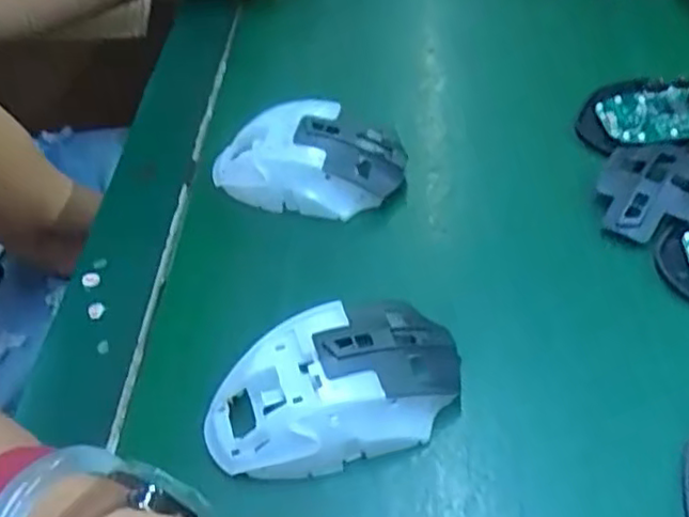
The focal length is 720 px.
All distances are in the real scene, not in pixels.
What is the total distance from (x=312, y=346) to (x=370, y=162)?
135mm

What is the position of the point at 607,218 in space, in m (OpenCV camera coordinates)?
(0.138, -0.021, 0.378)

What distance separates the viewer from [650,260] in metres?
0.37

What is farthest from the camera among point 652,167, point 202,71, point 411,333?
point 202,71

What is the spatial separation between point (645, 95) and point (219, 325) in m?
0.32

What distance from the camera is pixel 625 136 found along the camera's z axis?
42.0 cm

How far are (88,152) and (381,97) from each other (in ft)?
1.17

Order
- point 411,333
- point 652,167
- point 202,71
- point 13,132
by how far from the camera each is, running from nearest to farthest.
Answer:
point 411,333
point 652,167
point 13,132
point 202,71

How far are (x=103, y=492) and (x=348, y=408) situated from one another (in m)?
0.11

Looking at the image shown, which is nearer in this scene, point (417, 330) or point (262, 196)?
point (417, 330)

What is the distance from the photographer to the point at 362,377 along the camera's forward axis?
0.997ft

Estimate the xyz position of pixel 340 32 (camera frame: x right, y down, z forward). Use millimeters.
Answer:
(-4, -236, 750)

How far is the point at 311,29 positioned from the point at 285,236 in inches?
12.13

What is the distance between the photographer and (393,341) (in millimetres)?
319

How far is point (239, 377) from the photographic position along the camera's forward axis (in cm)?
32.2

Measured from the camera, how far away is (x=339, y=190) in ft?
1.32

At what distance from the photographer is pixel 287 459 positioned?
30.0 cm

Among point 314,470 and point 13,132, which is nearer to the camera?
point 314,470

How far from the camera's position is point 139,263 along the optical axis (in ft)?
1.91

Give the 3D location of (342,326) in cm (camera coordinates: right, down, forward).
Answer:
(-0.1, 3.0, 32.3)

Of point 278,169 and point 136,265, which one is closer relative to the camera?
point 278,169

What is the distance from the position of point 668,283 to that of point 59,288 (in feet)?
1.50

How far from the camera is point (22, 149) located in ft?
1.58
